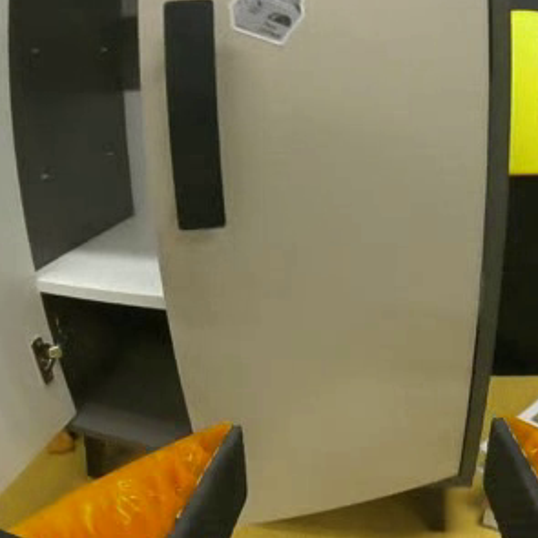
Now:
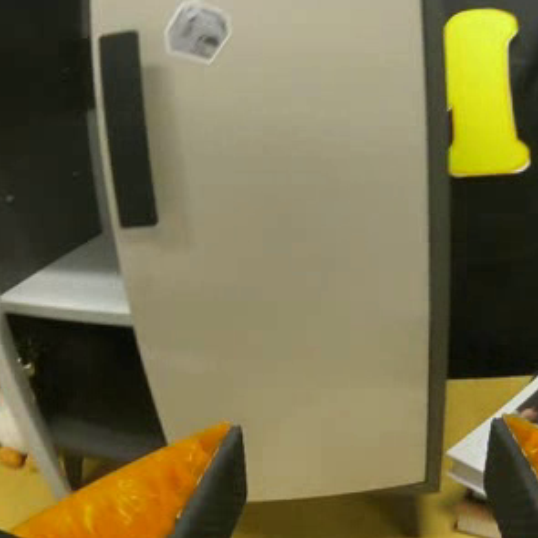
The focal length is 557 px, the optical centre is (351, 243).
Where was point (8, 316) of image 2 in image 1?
[41, 295]
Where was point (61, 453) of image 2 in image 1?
[83, 438]
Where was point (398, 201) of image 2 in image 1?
[456, 194]
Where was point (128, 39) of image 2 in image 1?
[203, 8]
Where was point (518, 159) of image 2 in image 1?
out of view
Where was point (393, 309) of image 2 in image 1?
[444, 300]
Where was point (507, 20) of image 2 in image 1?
out of view
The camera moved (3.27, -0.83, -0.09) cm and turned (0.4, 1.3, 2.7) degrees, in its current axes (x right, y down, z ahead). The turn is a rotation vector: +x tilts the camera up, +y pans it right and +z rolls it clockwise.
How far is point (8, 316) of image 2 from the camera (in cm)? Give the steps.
In image 1: (41, 295)
Lens distortion: too large to triangulate
Depth by eye ≈ 53.8 cm
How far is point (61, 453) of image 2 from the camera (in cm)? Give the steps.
In image 1: (83, 438)
Lens distortion: too large to triangulate
Depth by eye ≈ 57.5 cm
